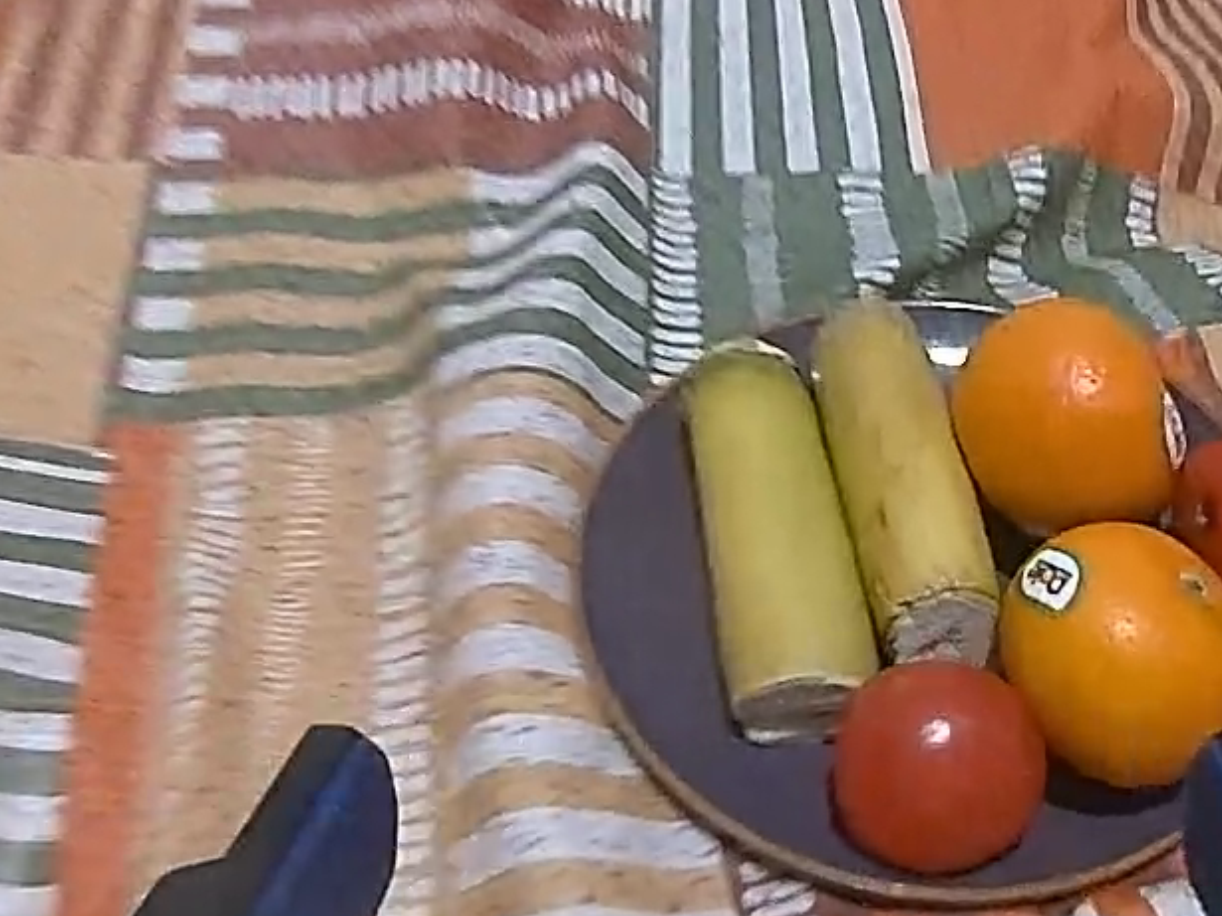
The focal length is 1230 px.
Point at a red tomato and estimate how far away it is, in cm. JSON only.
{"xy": [940, 756], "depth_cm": 25.0}
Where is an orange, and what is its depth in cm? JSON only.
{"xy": [1127, 648], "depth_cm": 25.5}
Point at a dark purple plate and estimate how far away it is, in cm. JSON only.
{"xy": [642, 531], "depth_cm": 32.5}
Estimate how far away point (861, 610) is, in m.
0.29
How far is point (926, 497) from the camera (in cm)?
30.5
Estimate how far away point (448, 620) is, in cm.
29.8
